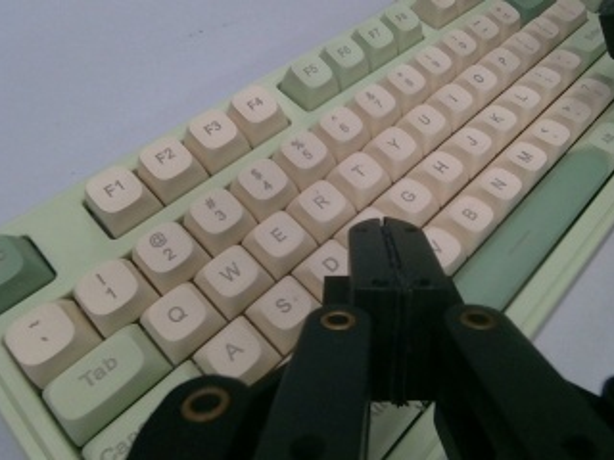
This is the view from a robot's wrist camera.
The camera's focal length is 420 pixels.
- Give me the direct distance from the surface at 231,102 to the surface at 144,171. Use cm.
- 4.0 cm or so.
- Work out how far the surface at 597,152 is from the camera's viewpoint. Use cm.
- It's roughly 15.4 cm from the lens.
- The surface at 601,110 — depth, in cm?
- Somewhere near 17.0 cm.
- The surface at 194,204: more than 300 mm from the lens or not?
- no
